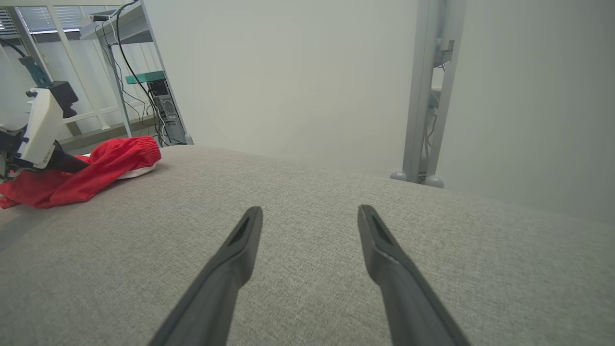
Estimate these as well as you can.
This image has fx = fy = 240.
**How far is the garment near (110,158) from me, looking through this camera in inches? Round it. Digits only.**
12

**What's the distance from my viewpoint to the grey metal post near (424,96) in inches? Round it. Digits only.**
18

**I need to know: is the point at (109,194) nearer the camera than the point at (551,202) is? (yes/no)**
Yes

